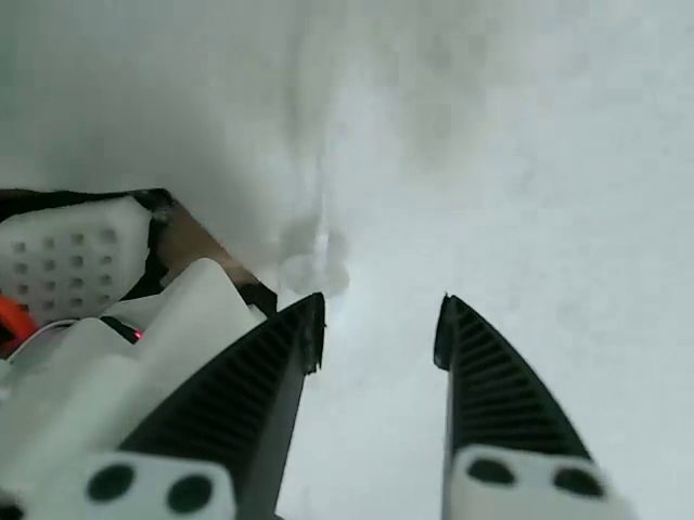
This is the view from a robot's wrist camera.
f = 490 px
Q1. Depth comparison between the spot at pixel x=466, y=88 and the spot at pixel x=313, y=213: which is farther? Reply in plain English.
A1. Given the spot at pixel x=466, y=88 and the spot at pixel x=313, y=213, the farther one from the lens is the spot at pixel x=313, y=213.

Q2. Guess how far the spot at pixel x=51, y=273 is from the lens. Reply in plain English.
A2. In this image, the depth of the spot at pixel x=51, y=273 is roughly 16.3 centimetres.

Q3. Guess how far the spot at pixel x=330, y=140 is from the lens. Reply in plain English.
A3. The spot at pixel x=330, y=140 appears at a camera distance of 15.1 centimetres.

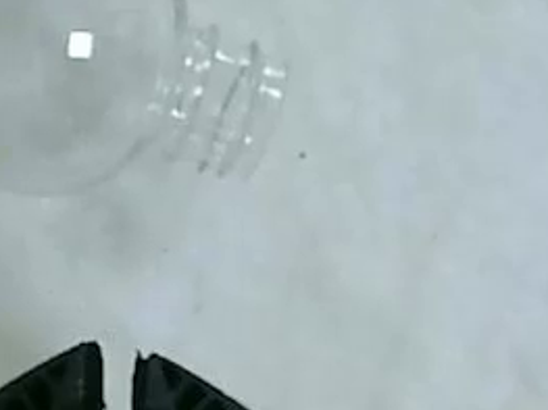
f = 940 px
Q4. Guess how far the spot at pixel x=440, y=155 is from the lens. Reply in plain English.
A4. In this image, the depth of the spot at pixel x=440, y=155 is roughly 17.2 centimetres.

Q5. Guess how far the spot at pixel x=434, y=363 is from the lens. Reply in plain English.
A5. The spot at pixel x=434, y=363 appears at a camera distance of 16.2 centimetres.

